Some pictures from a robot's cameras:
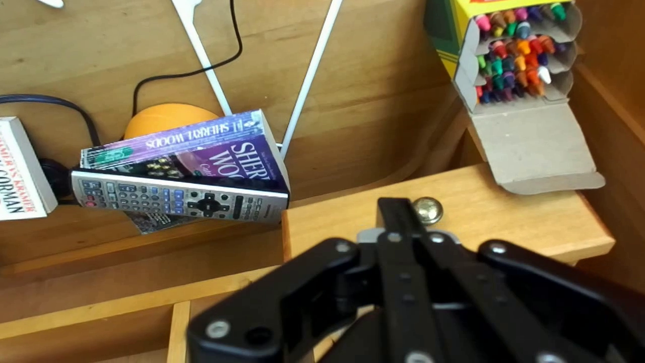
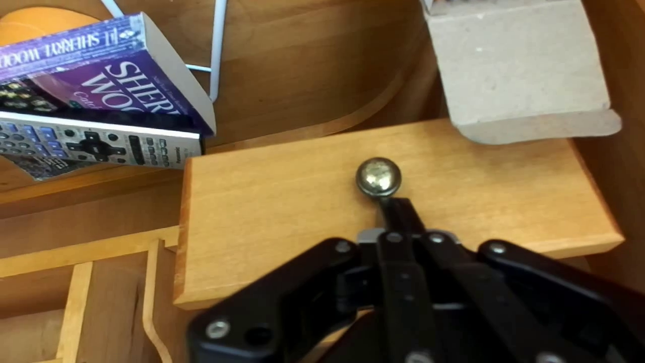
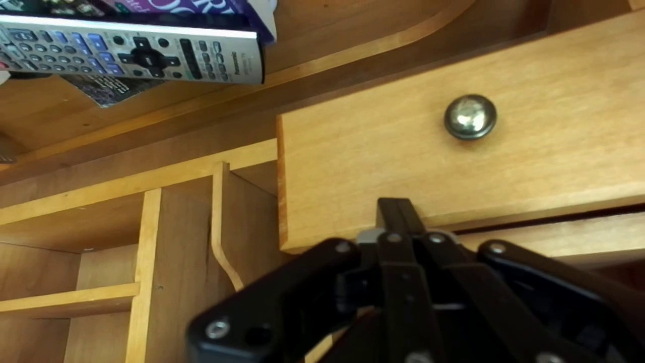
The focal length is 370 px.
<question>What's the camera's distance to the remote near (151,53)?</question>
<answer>Roughly 24.6 centimetres from the viewpoint.</answer>
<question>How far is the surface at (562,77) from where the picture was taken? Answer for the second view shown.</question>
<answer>Roughly 17.1 centimetres.</answer>
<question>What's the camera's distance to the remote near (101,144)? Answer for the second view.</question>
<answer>It's roughly 27.4 centimetres from the lens.</answer>
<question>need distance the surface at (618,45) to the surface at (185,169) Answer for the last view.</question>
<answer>It comes to 28.0 centimetres.</answer>
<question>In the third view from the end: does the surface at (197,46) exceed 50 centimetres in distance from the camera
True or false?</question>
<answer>false</answer>
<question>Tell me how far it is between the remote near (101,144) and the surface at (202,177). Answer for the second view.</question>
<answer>My estimate is 12.5 centimetres.</answer>
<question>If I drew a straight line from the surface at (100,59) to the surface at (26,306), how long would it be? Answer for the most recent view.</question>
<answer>Looks like 22.5 centimetres.</answer>
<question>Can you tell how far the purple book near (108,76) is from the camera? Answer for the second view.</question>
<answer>I'd estimate 24.7 centimetres.</answer>
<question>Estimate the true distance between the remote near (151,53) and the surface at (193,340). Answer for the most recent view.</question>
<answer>Straight line: 22.3 centimetres.</answer>
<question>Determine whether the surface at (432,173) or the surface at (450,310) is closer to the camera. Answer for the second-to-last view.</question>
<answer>That would be the surface at (450,310).</answer>
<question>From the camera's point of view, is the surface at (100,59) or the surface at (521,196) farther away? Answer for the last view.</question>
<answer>The surface at (100,59) sits farther back.</answer>
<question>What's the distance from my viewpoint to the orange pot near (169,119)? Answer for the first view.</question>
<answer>The orange pot near (169,119) sits about 36.9 centimetres away.</answer>
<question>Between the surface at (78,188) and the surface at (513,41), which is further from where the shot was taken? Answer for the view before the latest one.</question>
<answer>My answer is the surface at (78,188).</answer>
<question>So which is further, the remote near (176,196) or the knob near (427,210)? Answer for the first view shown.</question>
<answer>The remote, it's more distant.</answer>
